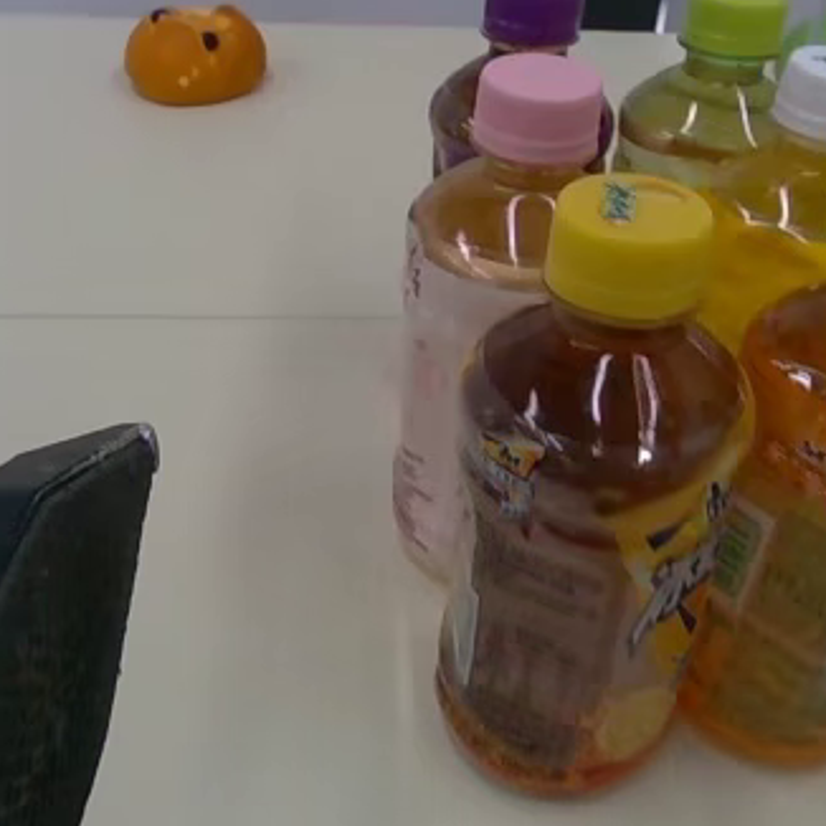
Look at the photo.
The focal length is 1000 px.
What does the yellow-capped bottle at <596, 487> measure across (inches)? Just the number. 2.1
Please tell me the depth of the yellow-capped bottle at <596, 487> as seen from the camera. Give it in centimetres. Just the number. 19.6
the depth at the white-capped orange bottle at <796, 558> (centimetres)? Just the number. 21.7
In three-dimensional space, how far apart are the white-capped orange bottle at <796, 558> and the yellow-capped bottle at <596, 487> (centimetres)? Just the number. 5.6
